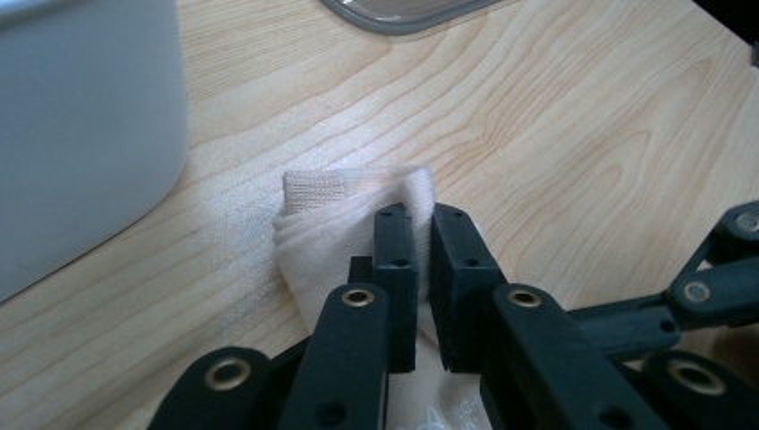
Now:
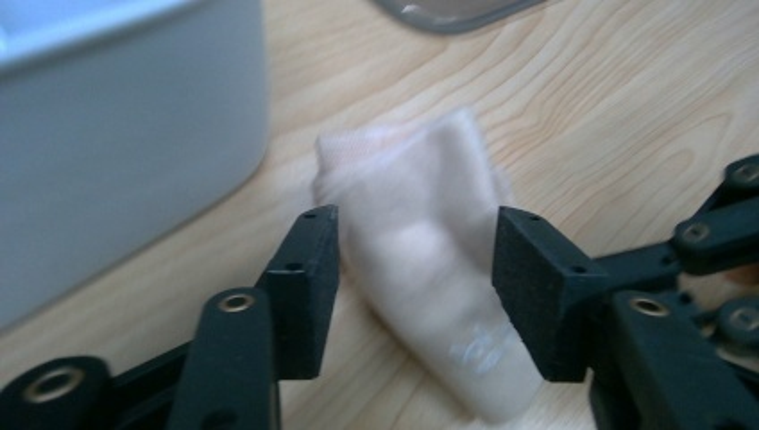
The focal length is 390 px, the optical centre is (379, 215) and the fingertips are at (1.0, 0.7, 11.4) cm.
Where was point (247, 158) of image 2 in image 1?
[163, 176]
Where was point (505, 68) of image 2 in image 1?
[450, 75]
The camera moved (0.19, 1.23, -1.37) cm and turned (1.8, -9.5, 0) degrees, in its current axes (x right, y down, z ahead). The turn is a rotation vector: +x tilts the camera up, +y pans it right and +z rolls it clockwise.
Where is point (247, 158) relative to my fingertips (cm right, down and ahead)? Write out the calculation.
Same point in image 1: (163, 176)
Lens distortion: small
With the camera's turn undone = (163, 176) rotated by (-1.8, 9.5, 0) degrees = (241, 191)
Shift in y = 191 - 158 = 33 px
Pixels from centre = 191 - 215 = -24 px
Depth = (focal length * move down - pixels from centre * move ahead) / shift = (390 * 1.23 - (-24) * (-1.37)) / 33 = (479.7 - 32.88) / 33 = 446.82 / 33 = 13.5 cm
Right of the camera = (x - centre x) * depth / focal length = (247 - 379) * 13.5 / 390 = -4.6 cm
Down from the camera = (y - centre y) * depth / focal length = (158 - 215) * 13.5 / 390 = -2.0 cm
From the fingertips = (right, down, depth) - fingertips = (-4.6, -2.0, 13.5) - (1.0, 0.7, 11.4) = (-5.6, -2.7, 2.1) cm
Is that point where the fingertips would close? no
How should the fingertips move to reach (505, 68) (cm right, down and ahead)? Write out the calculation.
Same point in image 1: (450, 75)
Lens distortion: small
With the camera's turn undone = (450, 75) rotated by (-1.8, 9.5, 0) degrees = (518, 83)
Shift in y = 83 - 68 = 15 px
Pixels from centre = 83 - 215 = -132 px
Depth = (focal length * move down - pixels from centre * move ahead) / shift = (390 * 1.23 - (-132) * (-1.37)) / 15 = (479.7 - 180.84) / 15 = 298.86 / 15 = 19.9 cm
Right of the camera = (x - centre x) * depth / focal length = (505 - 379) * 19.9 / 390 = 6.4 cm
Down from the camera = (y - centre y) * depth / focal length = (68 - 215) * 19.9 / 390 = -7.5 cm
From the fingertips = (right, down, depth) - fingertips = (6.4, -7.5, 19.9) - (1.0, 0.7, 11.4) = (5.4, -8.2, 8.5) cm
Is that point where the fingertips would close? no
